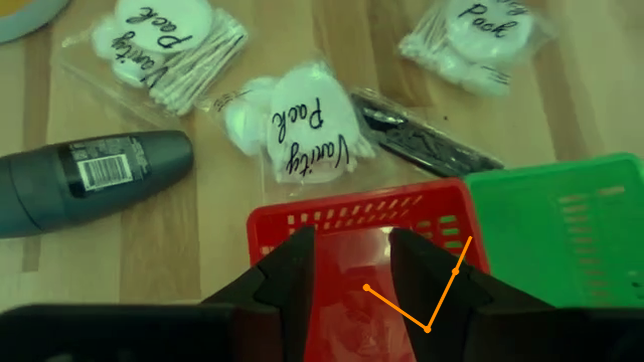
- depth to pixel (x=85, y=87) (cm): 21.3
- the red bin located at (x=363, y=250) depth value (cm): 21.3
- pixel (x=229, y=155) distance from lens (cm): 21.6
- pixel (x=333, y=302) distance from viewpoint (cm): 20.4
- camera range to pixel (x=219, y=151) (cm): 21.6
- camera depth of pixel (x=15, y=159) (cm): 16.4
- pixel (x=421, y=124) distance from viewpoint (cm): 23.7
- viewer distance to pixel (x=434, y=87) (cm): 24.7
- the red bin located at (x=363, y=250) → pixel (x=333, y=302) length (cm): 3.7
